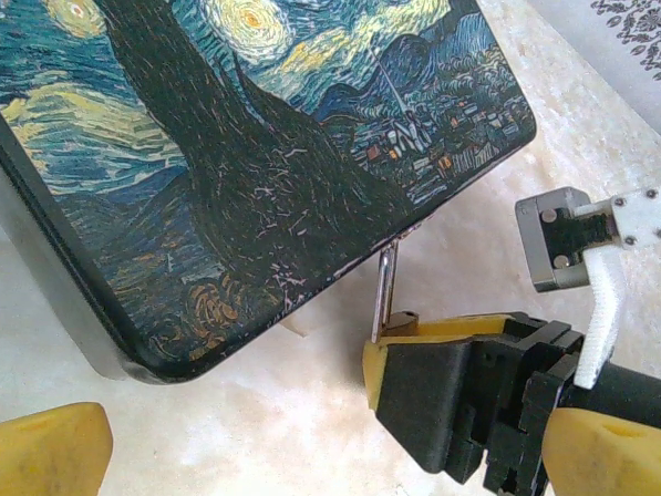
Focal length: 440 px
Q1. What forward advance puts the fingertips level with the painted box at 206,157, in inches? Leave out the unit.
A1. 2.3

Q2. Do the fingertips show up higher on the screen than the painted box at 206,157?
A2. no

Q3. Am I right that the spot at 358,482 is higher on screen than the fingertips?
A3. no

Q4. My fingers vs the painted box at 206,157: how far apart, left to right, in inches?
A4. 1.4 left

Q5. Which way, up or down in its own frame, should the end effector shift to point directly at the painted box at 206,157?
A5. up

